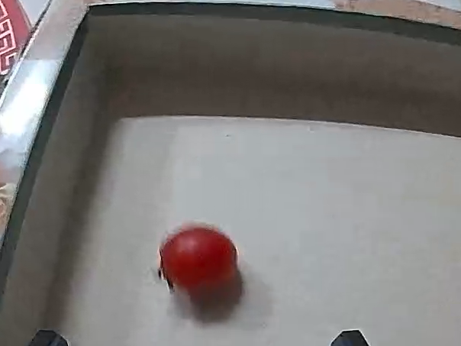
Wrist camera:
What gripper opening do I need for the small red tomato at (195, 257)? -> 2.1 cm
